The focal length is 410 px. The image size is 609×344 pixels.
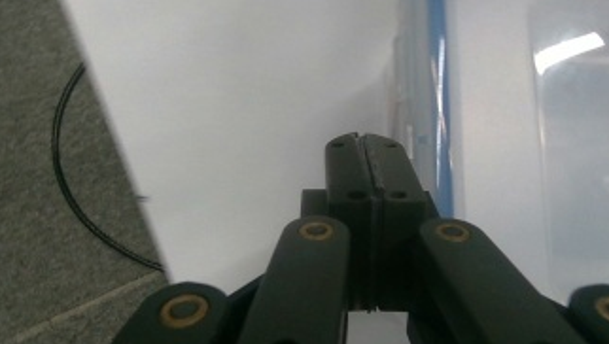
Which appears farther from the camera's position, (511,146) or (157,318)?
(511,146)

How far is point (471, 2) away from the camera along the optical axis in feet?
0.559

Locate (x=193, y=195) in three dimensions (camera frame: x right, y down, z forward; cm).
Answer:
(-4.0, 0.9, 15.2)

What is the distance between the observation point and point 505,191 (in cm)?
15.6

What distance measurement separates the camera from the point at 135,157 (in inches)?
6.07

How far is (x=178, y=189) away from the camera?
152 millimetres

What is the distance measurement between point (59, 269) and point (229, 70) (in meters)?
0.804

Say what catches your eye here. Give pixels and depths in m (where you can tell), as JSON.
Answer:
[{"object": "box", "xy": [594, 123], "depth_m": 0.163}, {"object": "black cable", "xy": [67, 189]}]

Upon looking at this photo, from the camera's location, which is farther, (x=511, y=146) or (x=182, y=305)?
(x=511, y=146)

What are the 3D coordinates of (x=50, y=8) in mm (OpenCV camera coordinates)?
(-527, -340, 894)

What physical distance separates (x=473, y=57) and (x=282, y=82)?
0.079 meters

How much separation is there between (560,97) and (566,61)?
17mm

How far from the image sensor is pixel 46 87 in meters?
0.862

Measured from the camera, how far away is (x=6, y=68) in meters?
0.869

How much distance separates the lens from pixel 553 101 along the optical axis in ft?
0.536

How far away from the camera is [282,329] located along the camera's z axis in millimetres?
56

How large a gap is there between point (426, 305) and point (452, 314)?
0.015 meters

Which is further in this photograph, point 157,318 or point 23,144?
point 23,144
